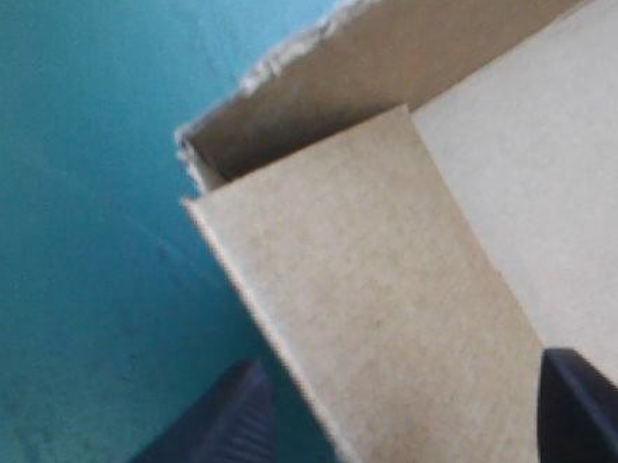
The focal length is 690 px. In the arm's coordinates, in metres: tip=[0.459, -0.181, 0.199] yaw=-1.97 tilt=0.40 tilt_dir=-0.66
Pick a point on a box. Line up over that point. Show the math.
Box: at (568, 134)
Spot straight below the gripper: (365, 322)
Error right in the picture ≈ 0.073 m
Error up in the picture ≈ 0.064 m
Picture right, in the arm's axes = (cos(yaw), sin(yaw)) = (cos(-1.97), sin(-1.97)) = (-0.389, -0.921)
Picture up, in the arm's axes = (-sin(yaw), cos(yaw)) = (0.921, -0.389)
Move = error right × picture right + error up × picture up = 0.073 × (-0.389, -0.921) + 0.064 × (0.921, -0.389) = (0.031, -0.092) m
Target = tip + move = (0.459, -0.181) + (0.031, -0.092) = (0.490, -0.273) m
Length of the move = √(0.031² + (-0.092)²) = 0.097 m
Lined up before moving (within 0.02 m)? 0.097 ≥ 0.02, so no
